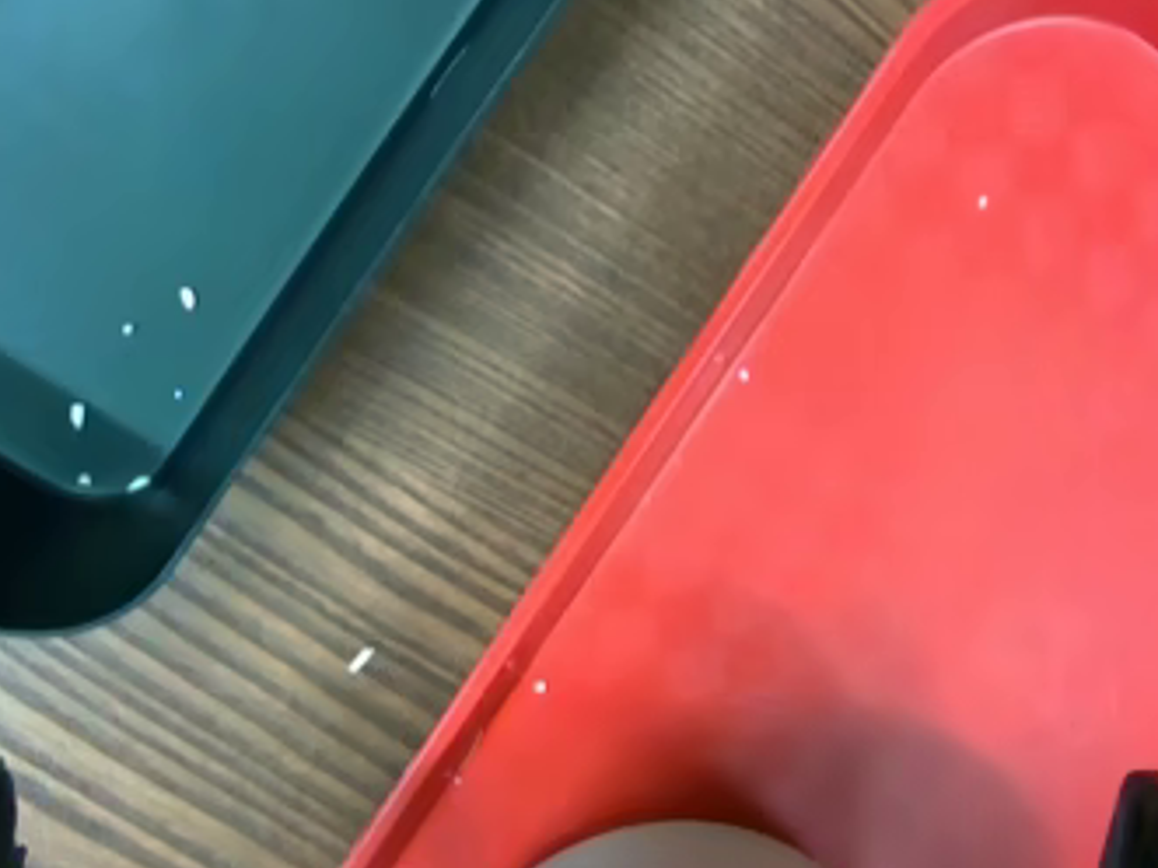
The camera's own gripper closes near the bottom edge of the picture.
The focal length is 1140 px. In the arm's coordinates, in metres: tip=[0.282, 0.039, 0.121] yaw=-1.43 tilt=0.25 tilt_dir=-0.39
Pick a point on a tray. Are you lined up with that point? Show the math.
Tray: pixel (1152, 460)
Where the gripper would land: (475, 441)
Error right in the picture ≈ 0.144 m
Error up in the picture ≈ -0.006 m
Picture right, in the arm's axes = (cos(yaw), sin(yaw)) = (cos(-1.43), sin(-1.43)) = (0.140, -0.990)
Picture up, in the arm's axes = (-sin(yaw), cos(yaw)) = (0.990, 0.140)
Move = error right × picture right + error up × picture up = 0.144 × (0.140, -0.990) + (-0.006) × (0.990, 0.140) = (0.014, -0.143) m
Goal = tip + move = (0.282, 0.039) + (0.014, -0.143) = (0.296, -0.104) m
Distance to move = √(0.014² + (-0.143)²) = 0.144 m
Lined up (within 0.02 m)? 0.144 ≥ 0.02, so no
